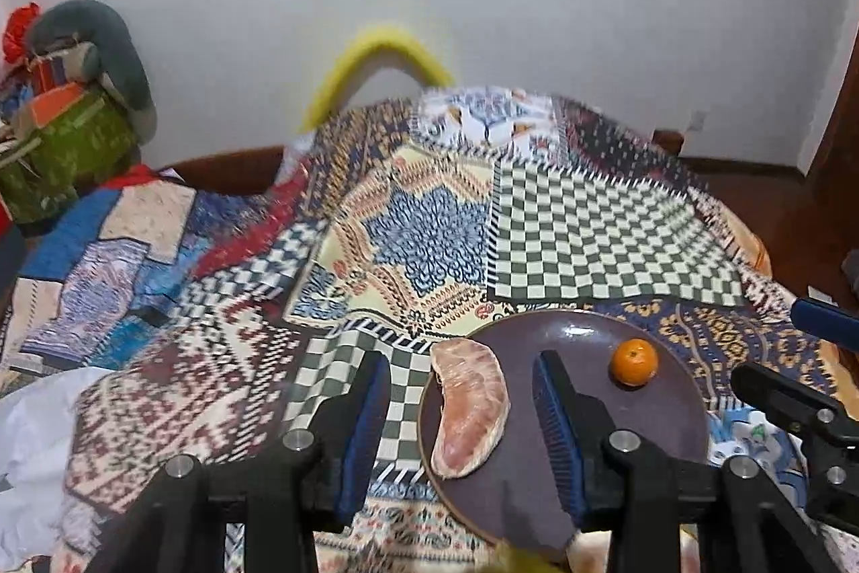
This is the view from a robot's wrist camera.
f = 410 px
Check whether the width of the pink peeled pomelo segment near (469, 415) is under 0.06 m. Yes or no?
yes

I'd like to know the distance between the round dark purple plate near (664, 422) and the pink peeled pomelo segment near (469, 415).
0.136 m

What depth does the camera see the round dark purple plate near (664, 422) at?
0.245 m

